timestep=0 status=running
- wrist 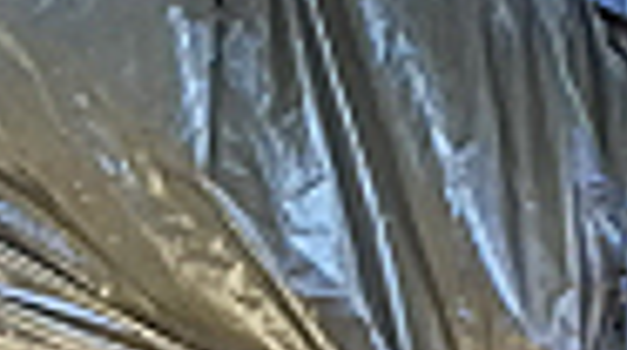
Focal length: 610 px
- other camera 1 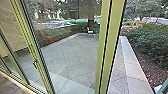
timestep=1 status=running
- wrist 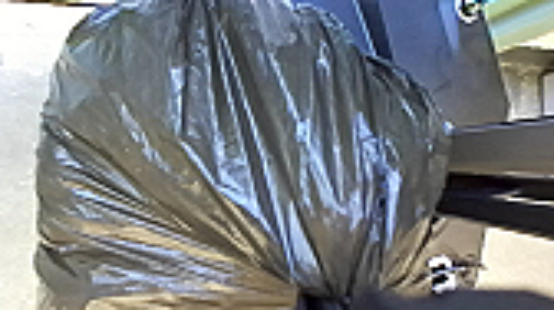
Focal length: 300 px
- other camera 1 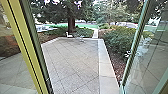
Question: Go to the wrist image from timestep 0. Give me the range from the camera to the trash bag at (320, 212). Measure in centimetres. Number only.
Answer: 12.9

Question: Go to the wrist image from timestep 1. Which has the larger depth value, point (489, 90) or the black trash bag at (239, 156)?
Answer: point (489, 90)

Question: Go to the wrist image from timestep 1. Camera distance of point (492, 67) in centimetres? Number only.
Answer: 55.3

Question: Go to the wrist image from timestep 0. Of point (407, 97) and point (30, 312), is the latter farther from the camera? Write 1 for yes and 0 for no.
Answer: 1

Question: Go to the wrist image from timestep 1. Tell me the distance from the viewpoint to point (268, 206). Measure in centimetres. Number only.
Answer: 12.4

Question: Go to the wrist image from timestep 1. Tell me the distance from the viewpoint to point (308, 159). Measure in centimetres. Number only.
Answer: 12.9

